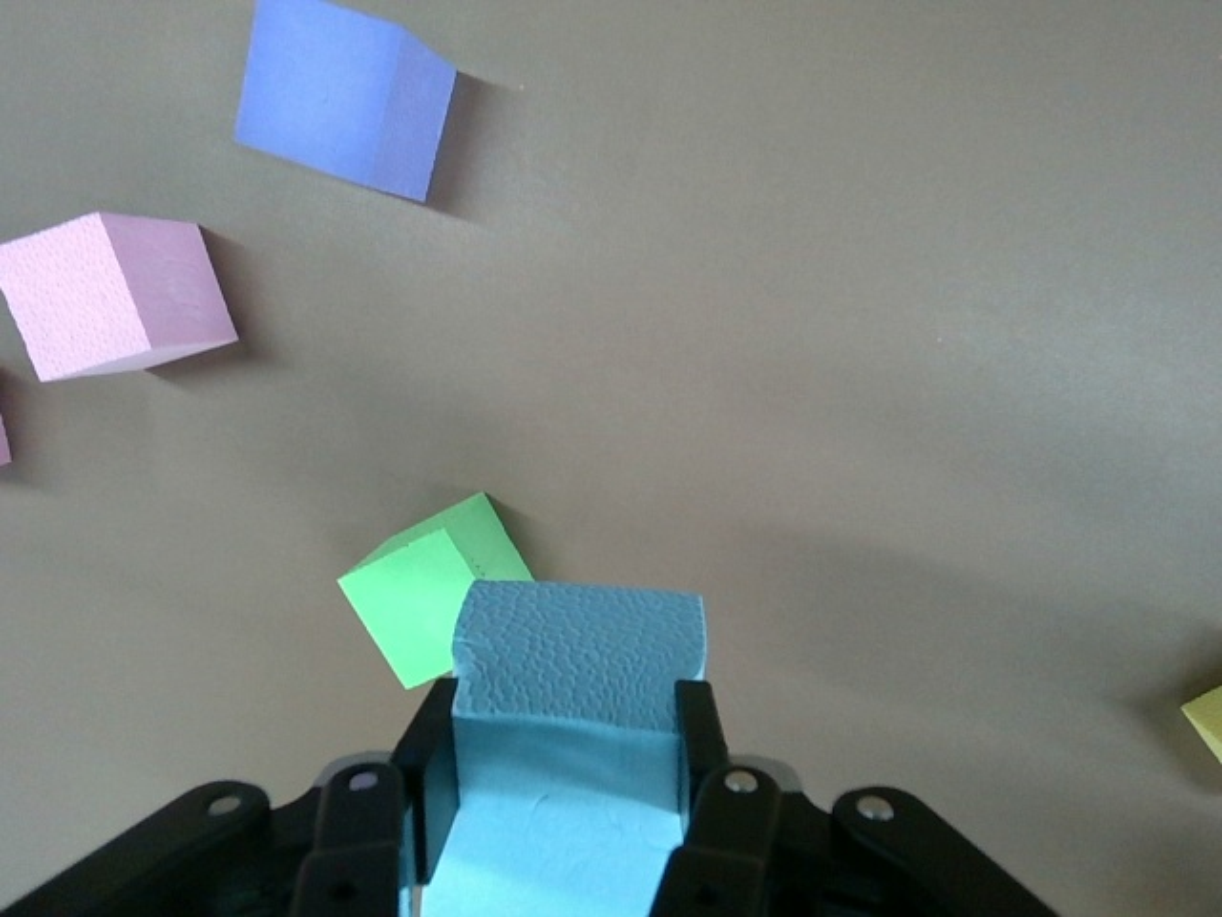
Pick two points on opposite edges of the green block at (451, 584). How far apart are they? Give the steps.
True size ≈ 8.0 cm
Edges: (370, 637), (513, 545)
Size in pixels = √((513 − 370)² + (637 − 545)²) = 170 px
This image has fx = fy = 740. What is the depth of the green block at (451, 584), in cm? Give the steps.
Depth = focal length × true size ÷ size in pixels = 740 × 8.0 ÷ 170 = 34.8 cm
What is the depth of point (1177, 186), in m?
0.309
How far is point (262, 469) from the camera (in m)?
0.396
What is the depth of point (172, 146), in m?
0.360
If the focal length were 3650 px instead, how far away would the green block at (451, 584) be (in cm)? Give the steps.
Depth = focal length × true size ÷ size in pixels = 3650 × 8.0 ÷ 170 = 171.8 cm
